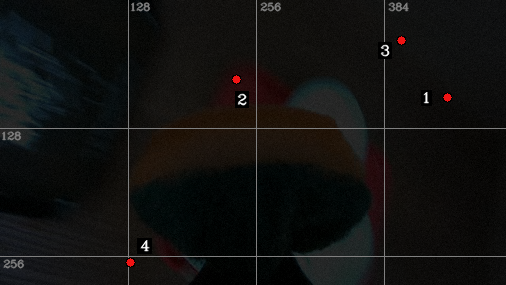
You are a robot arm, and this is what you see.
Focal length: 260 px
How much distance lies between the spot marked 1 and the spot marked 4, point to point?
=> 810 millimetres.
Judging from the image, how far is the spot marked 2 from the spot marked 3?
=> 406 millimetres.
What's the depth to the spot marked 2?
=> 388 millimetres.
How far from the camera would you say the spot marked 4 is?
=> 309 millimetres.
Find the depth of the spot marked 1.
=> 681 millimetres.
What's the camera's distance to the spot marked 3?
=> 555 millimetres.
